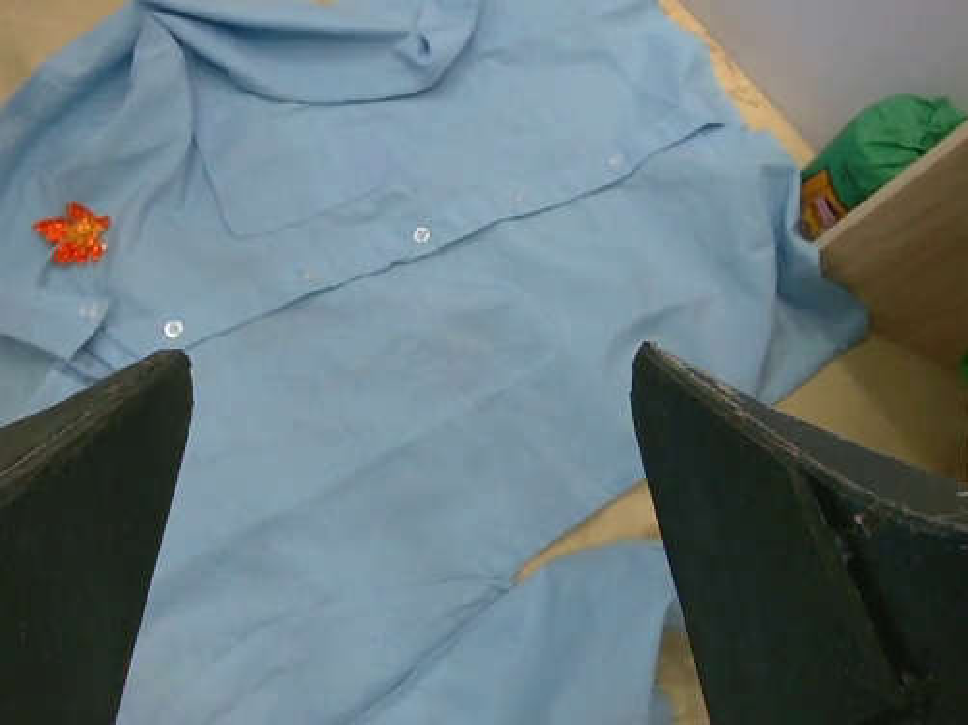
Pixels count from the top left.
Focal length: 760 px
In order to be centred horizontally, the red sparkly brooch would have to be shifted to the right.
Horizontally in the image, the garment seen at 411,209 is, relative to the red sparkly brooch, to the right.
